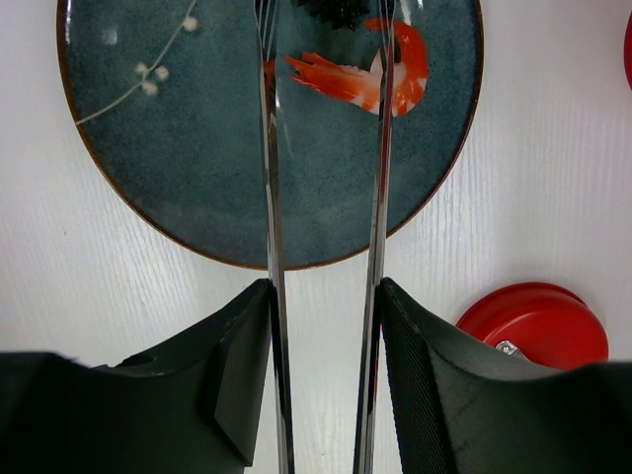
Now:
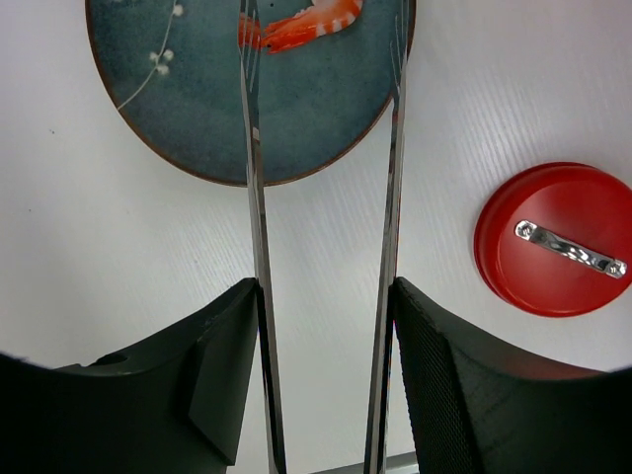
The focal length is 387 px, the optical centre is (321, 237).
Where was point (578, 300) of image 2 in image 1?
hidden
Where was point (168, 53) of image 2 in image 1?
[161, 71]
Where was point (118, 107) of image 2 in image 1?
[78, 121]
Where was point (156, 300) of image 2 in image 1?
[87, 338]
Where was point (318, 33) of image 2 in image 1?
[356, 102]
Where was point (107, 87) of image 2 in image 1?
[67, 92]
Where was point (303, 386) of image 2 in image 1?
hidden
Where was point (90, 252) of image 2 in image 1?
[5, 271]
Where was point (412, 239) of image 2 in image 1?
hidden
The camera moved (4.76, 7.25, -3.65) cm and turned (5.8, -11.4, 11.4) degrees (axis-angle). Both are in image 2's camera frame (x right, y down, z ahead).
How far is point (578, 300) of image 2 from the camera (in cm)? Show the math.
In image 1: hidden, so can't triangulate
Depth by eye ≈ 26.2 cm
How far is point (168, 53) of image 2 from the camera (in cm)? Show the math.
In image 1: (161, 71)
Lens distortion: small
Without the rotation = (161, 71) rotated by (-5.8, 11.4, -11.4) degrees = (226, 148)
Parallax in y = 148 − 53 = 95 px
Pixels from centre = 148 − 237 = -89 px
Depth = (focal length × move down − pixels from centre × move ahead) / parallax = (387 × 7.25 − (-89) × (-3.65)) / 95 = (2805.75 − 324.85) / 95 = 2480.9 / 95 = 26.1 cm
